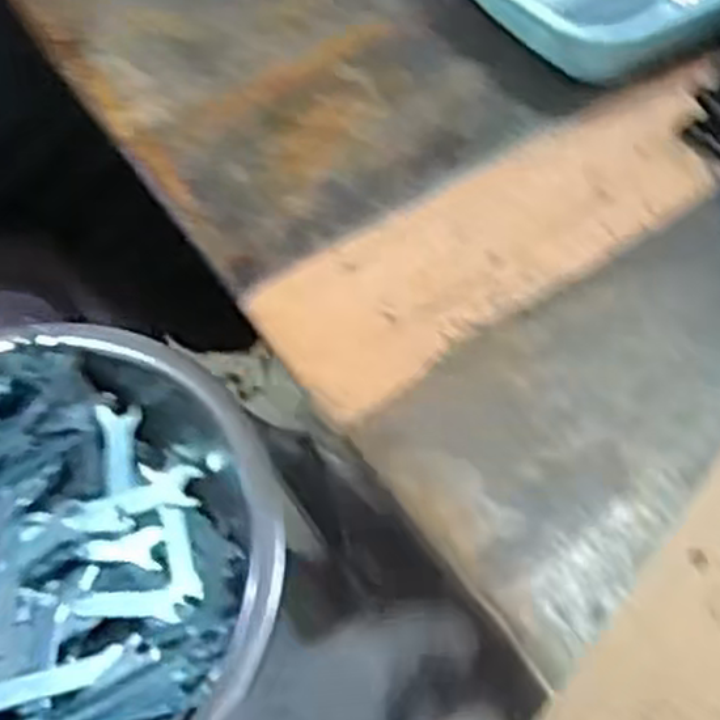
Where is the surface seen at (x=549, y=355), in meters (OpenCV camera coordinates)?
(0.105, -0.003, 0.535)

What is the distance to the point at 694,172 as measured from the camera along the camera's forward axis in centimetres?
59.4

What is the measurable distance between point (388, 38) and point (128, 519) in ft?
1.25

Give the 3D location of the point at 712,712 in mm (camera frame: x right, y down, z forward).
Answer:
(147, 144, 411)

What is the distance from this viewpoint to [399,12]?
2.337 ft

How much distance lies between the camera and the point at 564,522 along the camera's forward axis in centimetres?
47.9

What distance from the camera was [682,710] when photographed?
1.355 ft

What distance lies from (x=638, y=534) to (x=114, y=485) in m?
0.39

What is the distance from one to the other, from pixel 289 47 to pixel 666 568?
0.46 meters

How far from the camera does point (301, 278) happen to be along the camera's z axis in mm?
587

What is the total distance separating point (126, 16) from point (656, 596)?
1.912 feet

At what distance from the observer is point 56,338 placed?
2.324 ft

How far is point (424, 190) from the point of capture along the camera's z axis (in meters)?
0.62

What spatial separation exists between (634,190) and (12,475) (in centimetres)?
45.2

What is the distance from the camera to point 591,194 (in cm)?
60.2

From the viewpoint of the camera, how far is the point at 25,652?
2.177 ft

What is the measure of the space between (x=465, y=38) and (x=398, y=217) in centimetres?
17.2

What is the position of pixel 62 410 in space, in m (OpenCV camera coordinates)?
(-0.199, 0.031, 0.718)
